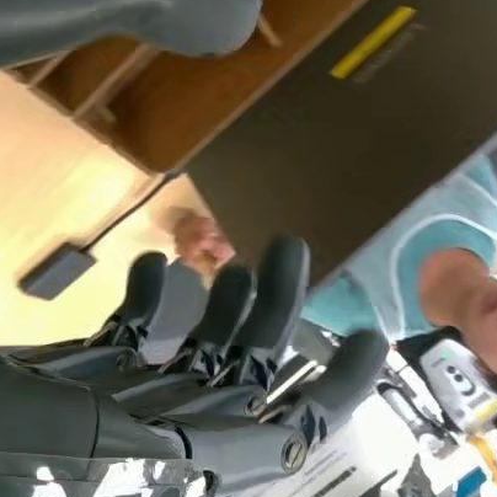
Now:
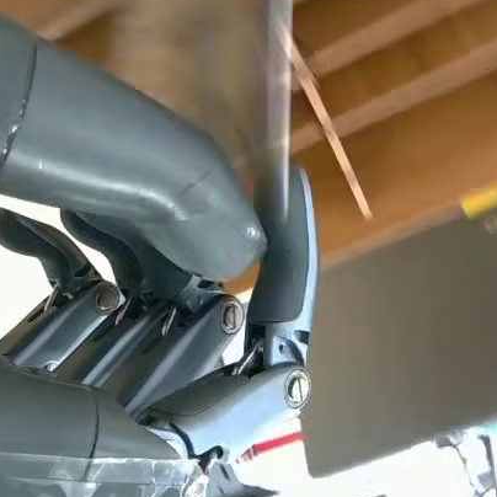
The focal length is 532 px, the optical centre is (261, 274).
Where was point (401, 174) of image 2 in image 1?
[276, 14]
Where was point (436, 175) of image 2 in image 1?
[304, 5]
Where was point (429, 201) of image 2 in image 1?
[305, 26]
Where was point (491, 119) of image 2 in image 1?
out of view
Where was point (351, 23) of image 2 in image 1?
out of view
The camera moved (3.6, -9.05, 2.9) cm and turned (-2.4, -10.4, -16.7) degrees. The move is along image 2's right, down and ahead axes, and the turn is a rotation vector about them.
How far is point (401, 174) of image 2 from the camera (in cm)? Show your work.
Same point in image 1: (276, 14)
Lens distortion: small
Corrected for the turn = (276, 14) rotated by (2.4, 10.4, 16.7) degrees = (457, 7)
Disparity in y = 7 − 174 = -167 px
Pixels from centre = 7 − 274 = -267 px
Depth = (focal length × move down − pixels from centre × move ahead) / disparity = (532 × (-9.05) − (-267) × 2.9) / (-167) = (-4814.6 − (-774.3)) / (-167) = -4040.3 / (-167) = 24.2 cm
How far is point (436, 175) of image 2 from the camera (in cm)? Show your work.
Same point in image 1: (304, 5)
Lens distortion: small
Corrected for the turn = (304, 5) rotated by (2.4, 10.4, 16.7) degrees = (490, 3)
Disparity in y = 3 − 175 = -172 px
Pixels from centre = 3 − 274 = -271 px
Depth = (focal length × move down − pixels from centre × move ahead) / disparity = (532 × (-9.05) − (-271) × 2.9) / (-172) = (-4814.6 − (-785.9)) / (-172) = -4028.7 / (-172) = 23.4 cm
